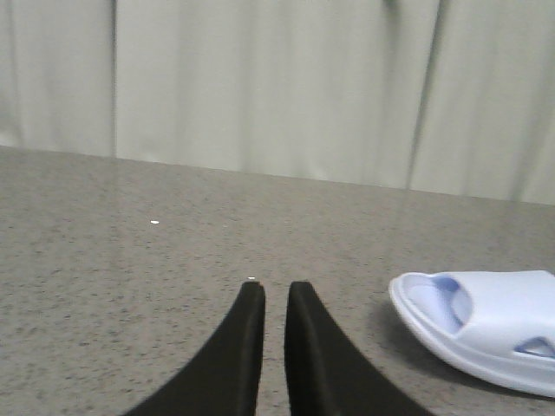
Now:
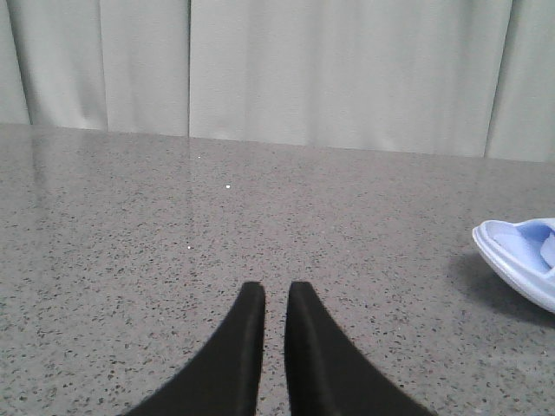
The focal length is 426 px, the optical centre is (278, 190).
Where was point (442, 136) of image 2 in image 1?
[369, 167]
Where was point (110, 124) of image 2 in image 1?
[26, 139]
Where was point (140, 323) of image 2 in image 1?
[48, 402]
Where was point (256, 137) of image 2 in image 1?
[188, 161]
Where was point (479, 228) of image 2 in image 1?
[396, 282]
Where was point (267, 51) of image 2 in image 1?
[201, 76]
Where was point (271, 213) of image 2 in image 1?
[200, 255]
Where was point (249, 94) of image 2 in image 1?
[181, 117]
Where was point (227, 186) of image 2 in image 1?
[154, 222]
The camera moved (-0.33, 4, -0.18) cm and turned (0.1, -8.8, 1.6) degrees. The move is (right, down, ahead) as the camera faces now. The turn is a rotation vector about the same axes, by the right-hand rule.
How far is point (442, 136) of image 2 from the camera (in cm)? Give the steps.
Match in image 1: (369, 167)
Lens distortion: small
Without the rotation = (369, 167) rotated by (-0.1, 8.8, -1.6) degrees = (440, 163)
Disparity in y = 163 − 136 = 27 px
Pixels from centre = 163 − 190 = -27 px
Depth = (focal length × move down − pixels from centre × move ahead) / disparity = (426 × 4 − (-27) × (-0.18)) / 27 = (1704 − 4.86) / 27 = 1699.14 / 27 = 62.9 cm
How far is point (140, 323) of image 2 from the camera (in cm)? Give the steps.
Match in image 1: (48, 402)
Lens distortion: small
Without the rotation = (48, 402) rotated by (-0.1, 8.8, -1.6) degrees = (132, 394)
Disparity in y = 394 − 323 = 71 px
Pixels from centre = 394 − 190 = 204 px
Depth = (focal length × move down − pixels from centre × move ahead) / disparity = (426 × 4 − 204 × (-0.18)) / 71 = (1704 − (-36.72)) / 71 = 1740.72 / 71 = 24.5 cm
